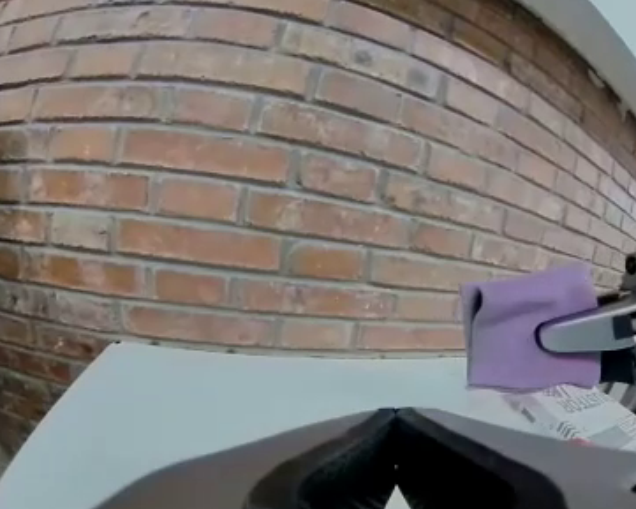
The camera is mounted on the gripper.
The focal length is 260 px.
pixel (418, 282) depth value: 16.2 inches
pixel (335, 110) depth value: 13.7 inches
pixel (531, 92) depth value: 14.1 inches
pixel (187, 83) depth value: 12.8 inches
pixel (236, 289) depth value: 15.1 inches
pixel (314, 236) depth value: 15.0 inches
